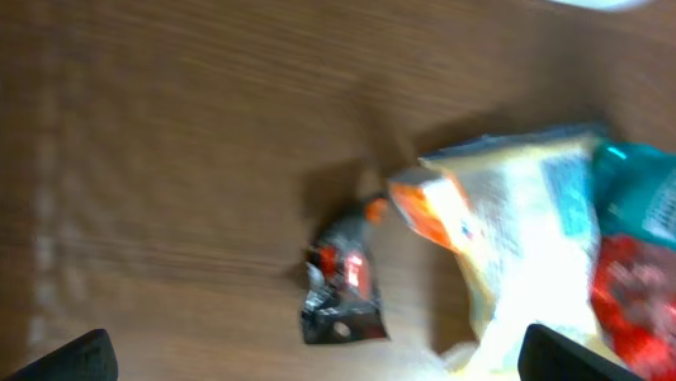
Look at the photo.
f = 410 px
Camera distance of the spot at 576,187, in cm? Estimated at 31.7 cm.
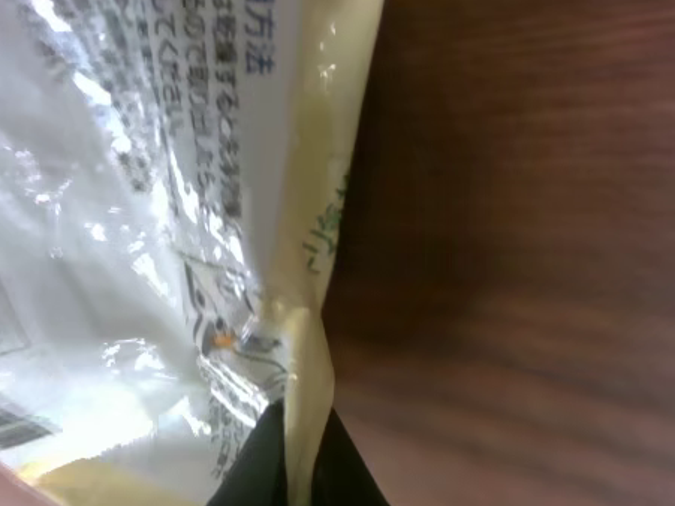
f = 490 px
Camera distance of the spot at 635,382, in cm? Estimated at 9.0 cm.
